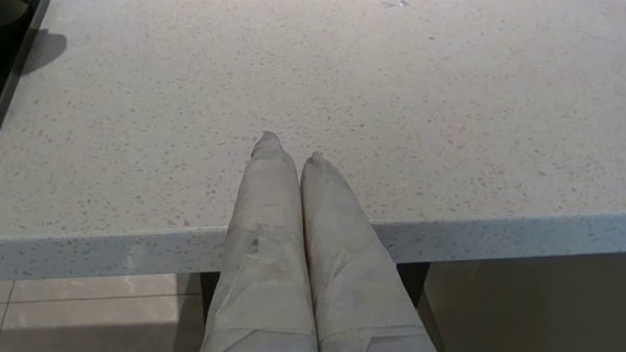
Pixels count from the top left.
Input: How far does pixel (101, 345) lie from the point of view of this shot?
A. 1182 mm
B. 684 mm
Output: A.
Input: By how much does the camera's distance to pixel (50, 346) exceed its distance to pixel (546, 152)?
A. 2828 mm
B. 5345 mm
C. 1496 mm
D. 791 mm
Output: D.
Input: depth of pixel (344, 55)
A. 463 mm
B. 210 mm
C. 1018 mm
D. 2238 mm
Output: A.
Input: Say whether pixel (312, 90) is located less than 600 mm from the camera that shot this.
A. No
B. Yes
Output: B.
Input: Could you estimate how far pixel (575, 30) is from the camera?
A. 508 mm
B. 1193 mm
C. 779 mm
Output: A.
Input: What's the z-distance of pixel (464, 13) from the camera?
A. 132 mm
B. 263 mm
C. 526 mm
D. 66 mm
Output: C.
